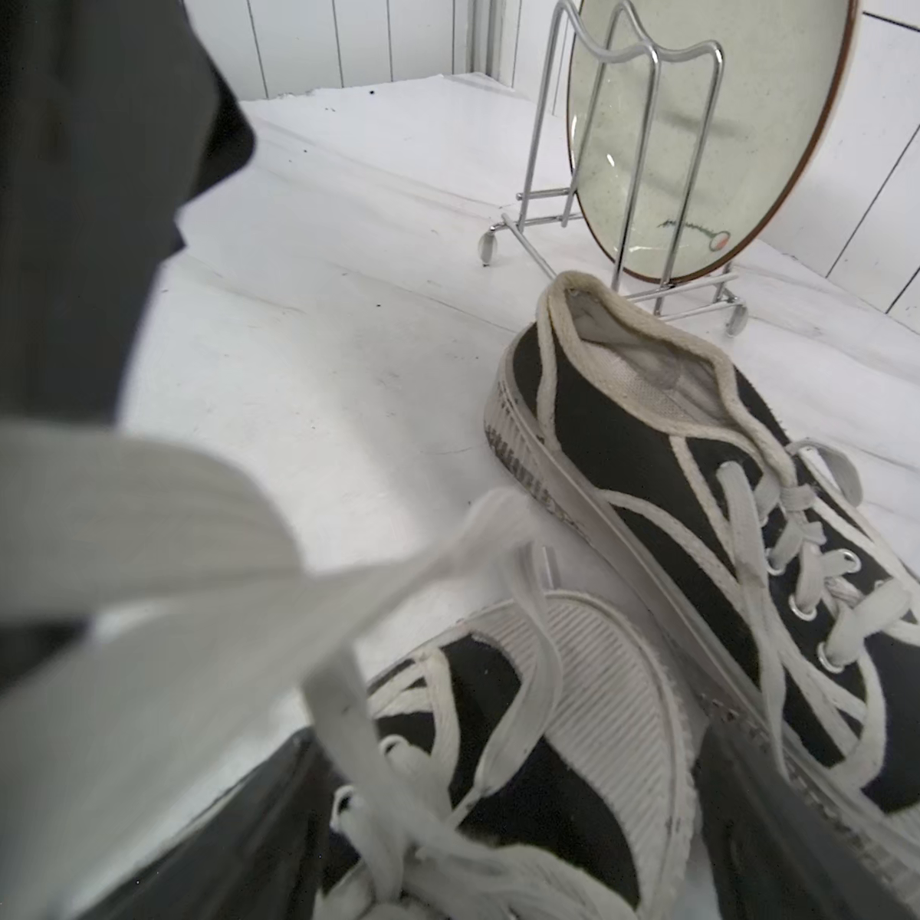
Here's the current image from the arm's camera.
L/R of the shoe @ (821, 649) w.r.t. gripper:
right
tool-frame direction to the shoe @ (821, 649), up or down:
down
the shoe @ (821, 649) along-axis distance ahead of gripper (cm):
5.3
